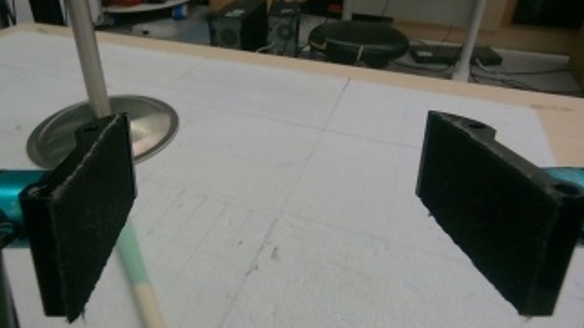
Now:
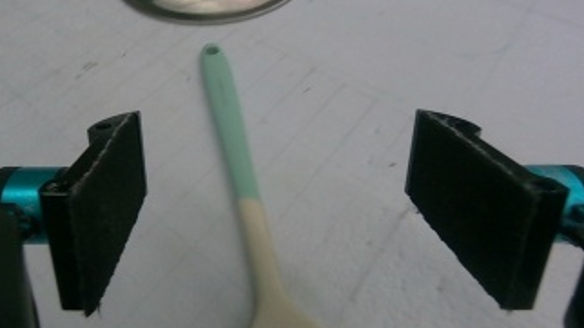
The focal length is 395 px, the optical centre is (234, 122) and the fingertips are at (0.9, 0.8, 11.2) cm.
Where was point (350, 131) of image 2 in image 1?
[211, 226]
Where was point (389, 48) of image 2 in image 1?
[235, 168]
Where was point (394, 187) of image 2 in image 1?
[241, 257]
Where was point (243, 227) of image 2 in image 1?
[139, 305]
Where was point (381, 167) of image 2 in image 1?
[233, 246]
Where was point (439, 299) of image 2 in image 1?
[274, 321]
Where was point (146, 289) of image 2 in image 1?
out of view
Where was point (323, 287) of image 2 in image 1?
out of view
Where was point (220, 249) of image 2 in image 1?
[123, 325]
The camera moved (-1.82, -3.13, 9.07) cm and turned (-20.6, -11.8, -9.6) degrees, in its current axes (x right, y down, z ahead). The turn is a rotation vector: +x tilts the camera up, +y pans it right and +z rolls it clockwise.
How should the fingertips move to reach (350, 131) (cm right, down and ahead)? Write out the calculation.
Match in image 1: (211, 226)
Lens distortion: small
Without the rotation = (211, 226) rotated by (20.6, 11.8, 9.6) degrees = (288, 84)
Disparity in x = 288 - 350 = -62 px
Pixels from centre = 288 - 234 = 54 px
Depth = (focal length · move right - pixels from centre · move ahead) / disparity = (395 · (-1.82) - 54 · 9.07) / (-62) = (-718.9 - 489.78) / (-62) = -1208.68 / (-62) = 19.5 cm
Right of the camera = (x - centre x) · depth / focal length = (350 - 234) · 19.5 / 395 = 5.7 cm
Down from the camera = (y - centre y) · depth / focal length = (131 - 122) · 19.5 / 395 = 0.4 cm
Offset = (right, down, depth) - fingertips = (5.7, 0.4, 19.5) - (0.9, 0.8, 11.2) = (4.8, -0.4, 8.3) cm
Between the fingers? no
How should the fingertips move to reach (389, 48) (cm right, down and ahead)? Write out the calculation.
Match in image 1: (235, 168)
Lens distortion: small
Without the rotation = (235, 168) rotated by (20.6, 11.8, 9.6) degrees = (323, 30)
Disparity in x = 323 - 389 = -66 px
Pixels from centre = 323 - 234 = 89 px
Depth = (focal length · move right - pixels from centre · move ahead) / disparity = (395 · (-1.82) - 89 · 9.07) / (-66) = (-718.9 - 807.23) / (-66) = -1526.13 / (-66) = 23.1 cm
Right of the camera = (x - centre x) · depth / focal length = (389 - 234) · 23.1 / 395 = 9.1 cm
Down from the camera = (y - centre y) · depth / focal length = (48 - 122) · 23.1 / 395 = -4.3 cm
Offset = (right, down, depth) - fingertips = (9.1, -4.3, 23.1) - (0.9, 0.8, 11.2) = (8.2, -5.1, 11.9) cm
Between the fingers? no
